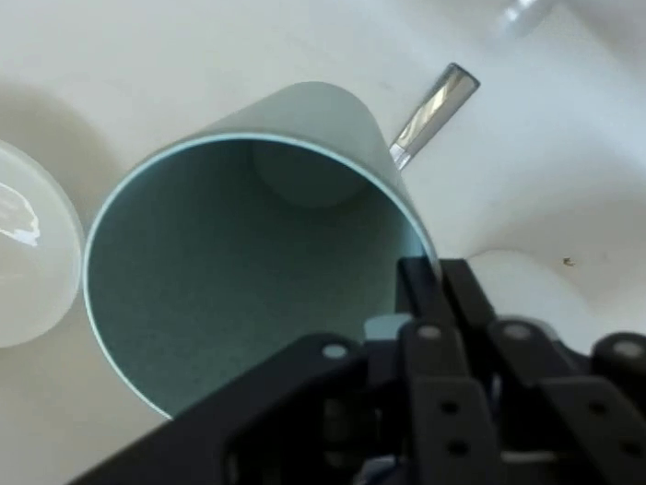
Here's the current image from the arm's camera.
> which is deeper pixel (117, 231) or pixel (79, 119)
pixel (79, 119)
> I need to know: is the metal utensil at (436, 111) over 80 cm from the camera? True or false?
false
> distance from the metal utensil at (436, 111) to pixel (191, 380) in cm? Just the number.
25.2
